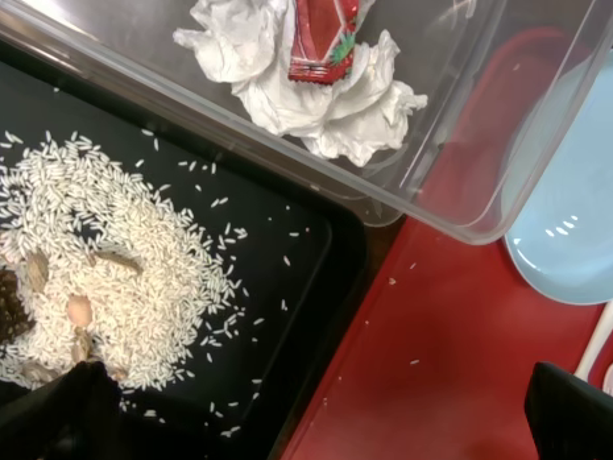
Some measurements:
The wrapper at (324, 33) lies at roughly 21 cm from the camera.
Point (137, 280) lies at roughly 25 cm from the camera.
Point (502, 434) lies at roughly 34 cm from the camera.
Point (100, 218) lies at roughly 24 cm from the camera.
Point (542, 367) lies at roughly 9 cm from the camera.
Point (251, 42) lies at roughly 21 cm from the camera.
